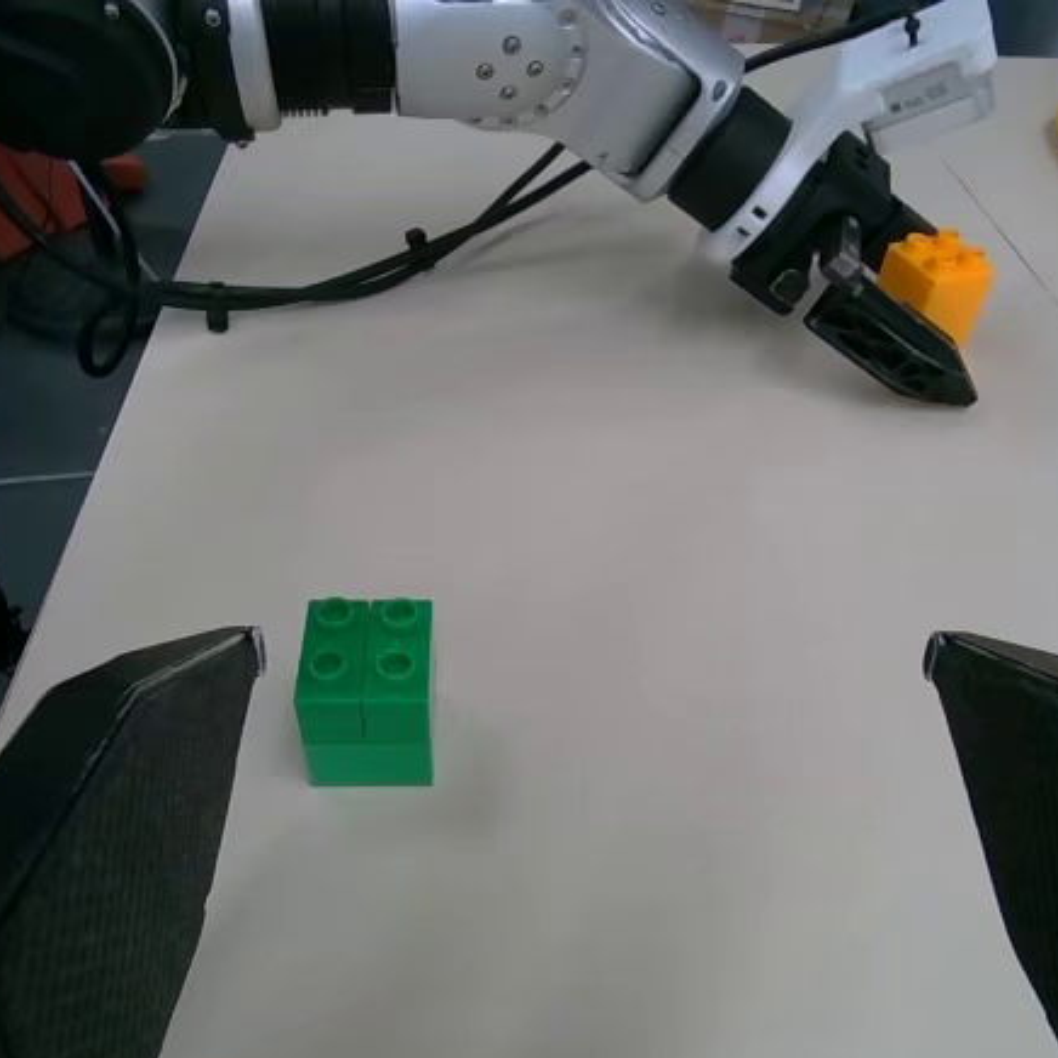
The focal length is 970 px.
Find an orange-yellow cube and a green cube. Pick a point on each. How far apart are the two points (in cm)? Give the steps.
Orange-yellow cube: at (935, 272), depth ≈ 35.7 cm
Green cube: at (370, 695), depth ≈ 21.3 cm
Offset in the image plane ≈ 23.1 cm
Depth offset = 35.7 − 21.3 = 14.4 cm
Straight-line distance = √(offset in the image plane² + depth offset²) = √(23.1² + 14.4²) = 27.2 cm
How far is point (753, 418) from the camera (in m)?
0.354
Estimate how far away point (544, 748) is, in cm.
25.0
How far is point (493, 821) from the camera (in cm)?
23.5
